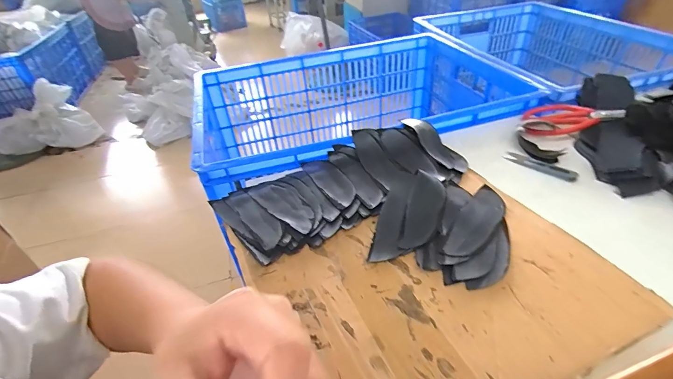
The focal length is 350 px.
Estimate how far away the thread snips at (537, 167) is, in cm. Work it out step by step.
Opposite edges: (505, 154), (577, 179)
True span ≈ 11.4 cm
Span in pixels = √((577 - 505)² + (179 - 154)²) = 76 px
Depth = focal length × true span / span in pixels = 350 × 11.4 / 76 = 52.5 cm
